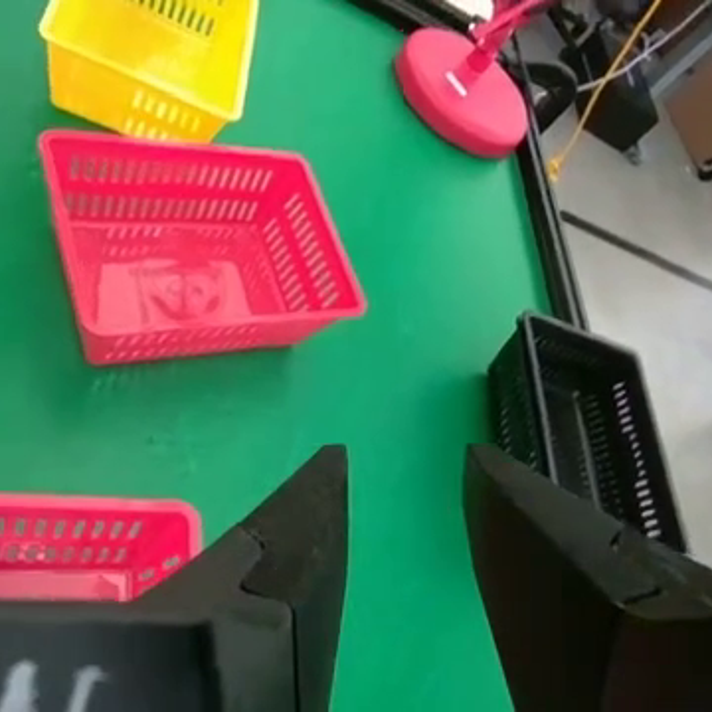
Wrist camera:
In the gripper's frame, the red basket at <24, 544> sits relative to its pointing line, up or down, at 9.5 cm down.
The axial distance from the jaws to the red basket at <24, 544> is 10.6 cm.
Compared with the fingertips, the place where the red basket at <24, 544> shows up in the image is lower.
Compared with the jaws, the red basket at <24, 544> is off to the left.
